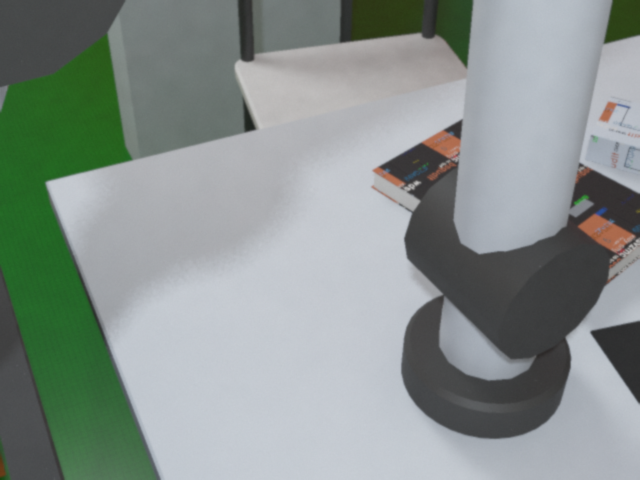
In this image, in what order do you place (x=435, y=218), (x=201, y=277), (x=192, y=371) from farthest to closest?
1. (x=201, y=277)
2. (x=192, y=371)
3. (x=435, y=218)

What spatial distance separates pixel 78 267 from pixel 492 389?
0.345 meters

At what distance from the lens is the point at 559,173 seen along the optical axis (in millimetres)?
481

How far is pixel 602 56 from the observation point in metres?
0.984

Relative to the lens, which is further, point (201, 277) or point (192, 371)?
point (201, 277)

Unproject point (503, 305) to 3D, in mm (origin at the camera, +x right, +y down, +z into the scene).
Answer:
(104, 37, 507)

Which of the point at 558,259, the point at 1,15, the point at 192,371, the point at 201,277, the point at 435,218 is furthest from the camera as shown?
the point at 201,277

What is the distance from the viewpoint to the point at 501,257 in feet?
1.685

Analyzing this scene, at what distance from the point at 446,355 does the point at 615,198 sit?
257 mm

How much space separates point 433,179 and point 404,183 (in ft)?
0.086

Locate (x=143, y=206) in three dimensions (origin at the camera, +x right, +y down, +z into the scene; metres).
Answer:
(-0.153, -0.029, 0.777)

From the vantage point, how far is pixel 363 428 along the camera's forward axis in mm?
600

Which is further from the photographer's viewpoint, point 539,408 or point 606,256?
point 539,408

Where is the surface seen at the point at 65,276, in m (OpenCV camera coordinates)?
(-0.557, 0.080, 1.964)

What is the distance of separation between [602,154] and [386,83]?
920mm

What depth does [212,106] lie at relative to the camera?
2182 mm

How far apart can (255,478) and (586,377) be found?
24.5 centimetres

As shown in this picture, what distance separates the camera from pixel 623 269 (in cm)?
72.0

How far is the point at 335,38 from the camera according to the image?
2217 mm

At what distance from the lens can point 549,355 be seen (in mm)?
604

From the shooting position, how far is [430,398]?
0.590 m

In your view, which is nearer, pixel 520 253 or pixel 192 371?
pixel 520 253

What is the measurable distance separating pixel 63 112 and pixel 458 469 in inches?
82.84
